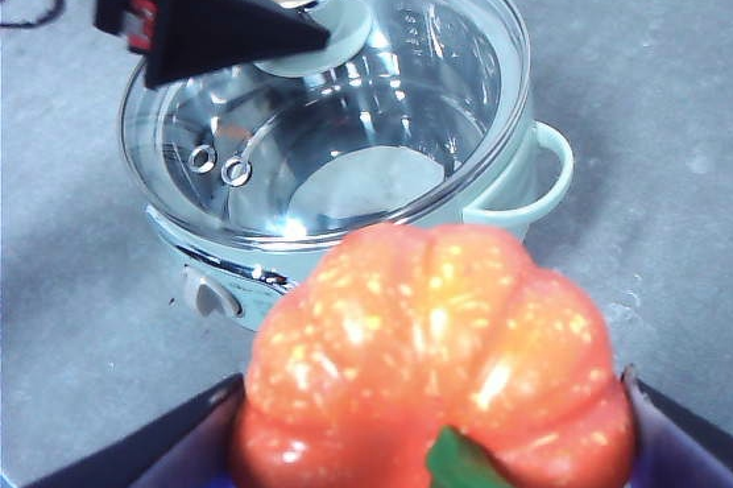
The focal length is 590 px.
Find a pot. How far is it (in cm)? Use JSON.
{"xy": [356, 119], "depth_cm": 47.8}
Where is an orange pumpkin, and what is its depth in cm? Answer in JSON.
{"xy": [435, 383], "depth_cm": 10.4}
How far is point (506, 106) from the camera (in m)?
0.33
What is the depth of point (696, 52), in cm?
51.3
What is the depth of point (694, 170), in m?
0.45
